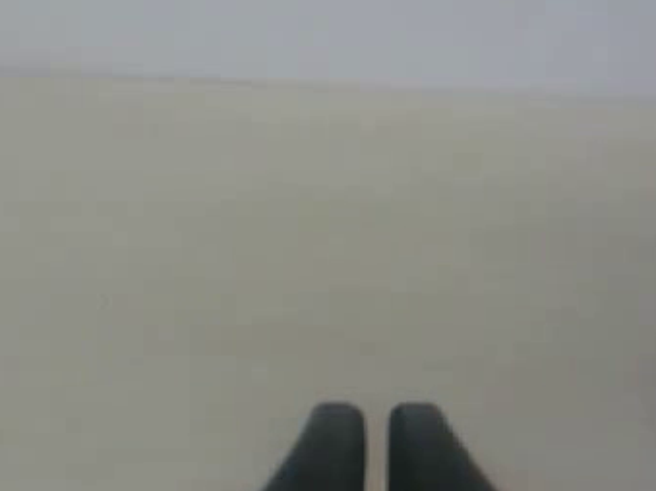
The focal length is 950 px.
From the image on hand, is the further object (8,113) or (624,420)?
(8,113)

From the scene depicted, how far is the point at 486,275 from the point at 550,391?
0.303 ft

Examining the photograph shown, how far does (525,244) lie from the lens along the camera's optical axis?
513mm

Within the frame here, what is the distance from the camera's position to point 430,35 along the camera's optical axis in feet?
2.211

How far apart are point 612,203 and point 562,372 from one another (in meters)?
0.160

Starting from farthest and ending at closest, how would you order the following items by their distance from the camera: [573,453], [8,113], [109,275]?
[8,113] > [109,275] > [573,453]

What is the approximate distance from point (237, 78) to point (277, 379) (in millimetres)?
352

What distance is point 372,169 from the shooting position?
0.595 m

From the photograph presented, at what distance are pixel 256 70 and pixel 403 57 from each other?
112 millimetres

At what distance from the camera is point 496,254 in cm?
50.7

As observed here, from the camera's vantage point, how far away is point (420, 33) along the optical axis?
0.675 m

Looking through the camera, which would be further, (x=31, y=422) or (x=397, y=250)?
(x=397, y=250)

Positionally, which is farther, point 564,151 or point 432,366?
point 564,151

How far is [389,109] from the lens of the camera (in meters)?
0.670

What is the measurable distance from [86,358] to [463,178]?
0.828 feet

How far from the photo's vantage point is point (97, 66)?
0.738 meters

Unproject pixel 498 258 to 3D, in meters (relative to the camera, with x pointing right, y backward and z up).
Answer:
(0.091, -0.504, -0.007)

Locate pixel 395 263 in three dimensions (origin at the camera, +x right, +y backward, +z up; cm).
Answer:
(3.6, -50.5, -1.0)

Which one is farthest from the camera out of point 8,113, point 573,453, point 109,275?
point 8,113

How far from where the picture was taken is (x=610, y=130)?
2.060 ft

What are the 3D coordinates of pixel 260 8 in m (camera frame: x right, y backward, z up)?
(-0.048, -0.688, 0.170)

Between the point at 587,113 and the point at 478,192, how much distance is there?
140mm

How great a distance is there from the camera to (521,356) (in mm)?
434
